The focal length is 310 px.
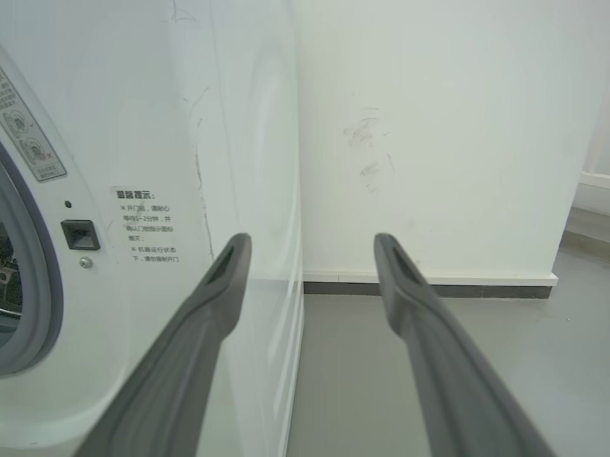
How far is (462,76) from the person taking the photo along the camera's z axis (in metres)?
0.667

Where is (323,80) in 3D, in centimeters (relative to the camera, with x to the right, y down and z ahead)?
(4.3, -33.7, 70.6)

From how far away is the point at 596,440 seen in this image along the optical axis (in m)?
0.513

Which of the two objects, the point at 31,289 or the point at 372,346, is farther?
the point at 372,346

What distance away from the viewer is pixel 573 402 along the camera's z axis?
584mm

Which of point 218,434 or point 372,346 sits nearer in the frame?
point 218,434

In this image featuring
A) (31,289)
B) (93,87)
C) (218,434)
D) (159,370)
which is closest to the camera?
(159,370)

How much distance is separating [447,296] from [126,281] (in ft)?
2.845

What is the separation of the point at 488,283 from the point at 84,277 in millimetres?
912

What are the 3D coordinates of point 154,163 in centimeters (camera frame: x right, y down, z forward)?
(-8.2, -3.6, 16.9)

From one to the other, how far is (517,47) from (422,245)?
1.605 ft

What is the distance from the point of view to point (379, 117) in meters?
0.723

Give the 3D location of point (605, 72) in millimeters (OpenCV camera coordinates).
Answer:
(642, -334, 622)

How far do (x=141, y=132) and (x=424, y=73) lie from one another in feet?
2.243

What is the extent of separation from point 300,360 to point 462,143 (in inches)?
24.87

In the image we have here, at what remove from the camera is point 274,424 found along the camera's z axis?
420mm

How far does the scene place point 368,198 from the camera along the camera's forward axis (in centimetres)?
80.2

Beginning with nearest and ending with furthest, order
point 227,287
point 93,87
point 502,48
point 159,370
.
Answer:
1. point 159,370
2. point 227,287
3. point 93,87
4. point 502,48

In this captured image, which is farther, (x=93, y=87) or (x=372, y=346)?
(x=372, y=346)

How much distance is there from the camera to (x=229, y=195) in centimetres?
22.5

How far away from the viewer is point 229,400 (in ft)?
0.820

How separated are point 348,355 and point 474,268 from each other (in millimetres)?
422

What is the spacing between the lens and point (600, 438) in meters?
0.516
